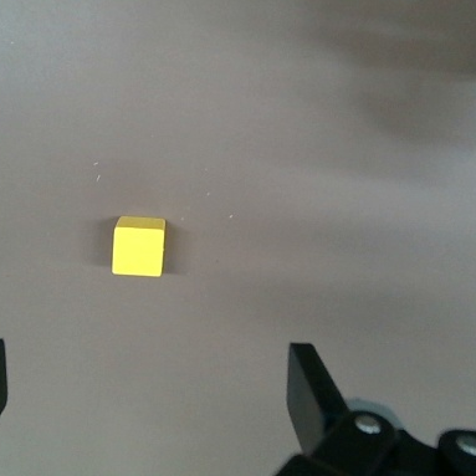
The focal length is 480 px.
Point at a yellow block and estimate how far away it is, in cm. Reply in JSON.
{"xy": [137, 234], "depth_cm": 47.6}
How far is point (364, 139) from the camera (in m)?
0.513
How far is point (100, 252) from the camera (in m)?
0.531
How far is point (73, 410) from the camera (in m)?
0.562
